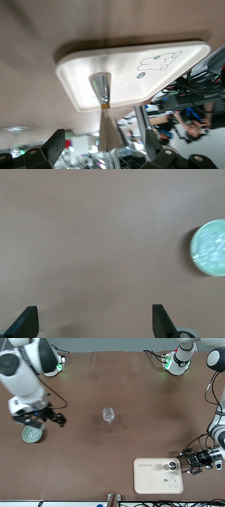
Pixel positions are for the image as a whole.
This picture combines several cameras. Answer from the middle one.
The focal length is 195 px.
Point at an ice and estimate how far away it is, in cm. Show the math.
Pixel: (219, 247)
Opposite edges: (211, 268), (216, 232)
Span in the image = sqrt((216 - 211)^2 + (268 - 232)^2) = 36 px
Real span ≈ 9.2 cm
Depth = focal length * real span / span in the image = 195 * 9.2 / 36 = 49.8 cm
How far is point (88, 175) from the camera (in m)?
0.53
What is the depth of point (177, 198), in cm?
51.9
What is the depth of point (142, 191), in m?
0.52
